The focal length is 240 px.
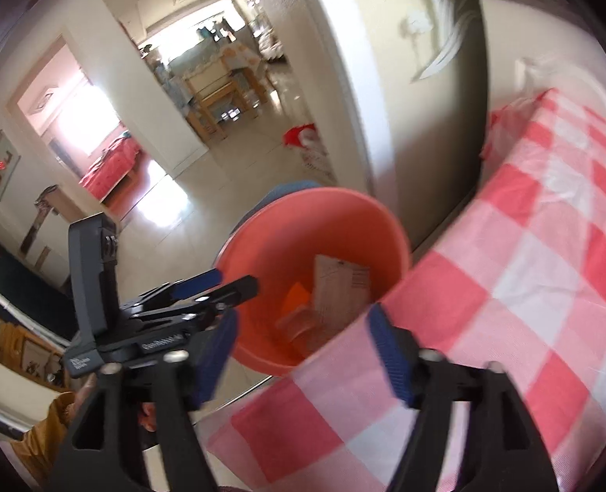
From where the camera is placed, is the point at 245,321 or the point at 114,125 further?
the point at 114,125

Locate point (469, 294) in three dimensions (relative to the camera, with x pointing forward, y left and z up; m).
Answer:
(0.108, -0.093, -0.027)

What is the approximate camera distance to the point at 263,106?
2.073 meters

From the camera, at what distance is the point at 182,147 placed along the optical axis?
1836mm

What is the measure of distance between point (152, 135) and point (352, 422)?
2.276 metres

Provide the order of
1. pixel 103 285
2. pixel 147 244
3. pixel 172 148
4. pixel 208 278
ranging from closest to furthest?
1. pixel 103 285
2. pixel 208 278
3. pixel 147 244
4. pixel 172 148

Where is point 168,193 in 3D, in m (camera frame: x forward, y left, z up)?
(1.790, 1.156, 0.455)

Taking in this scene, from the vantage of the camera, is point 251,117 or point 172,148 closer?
point 172,148

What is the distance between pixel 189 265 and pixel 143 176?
2219 mm

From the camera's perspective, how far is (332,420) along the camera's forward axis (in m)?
0.102

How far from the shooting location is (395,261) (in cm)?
24.3

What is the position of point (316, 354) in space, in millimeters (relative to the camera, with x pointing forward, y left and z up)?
(128, -8, -62)

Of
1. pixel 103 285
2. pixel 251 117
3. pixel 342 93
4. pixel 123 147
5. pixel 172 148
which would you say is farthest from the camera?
pixel 123 147

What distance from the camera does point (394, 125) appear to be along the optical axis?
0.358 metres

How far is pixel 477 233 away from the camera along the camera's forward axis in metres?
0.123

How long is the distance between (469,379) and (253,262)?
28.8 centimetres

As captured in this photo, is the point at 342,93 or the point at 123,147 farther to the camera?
the point at 123,147

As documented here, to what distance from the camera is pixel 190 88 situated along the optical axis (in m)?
1.480

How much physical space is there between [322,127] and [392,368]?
0.503m

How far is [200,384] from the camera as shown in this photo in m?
0.068

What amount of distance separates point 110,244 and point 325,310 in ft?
0.916

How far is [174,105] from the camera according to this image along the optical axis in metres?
1.549

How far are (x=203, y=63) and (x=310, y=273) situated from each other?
1.910 meters
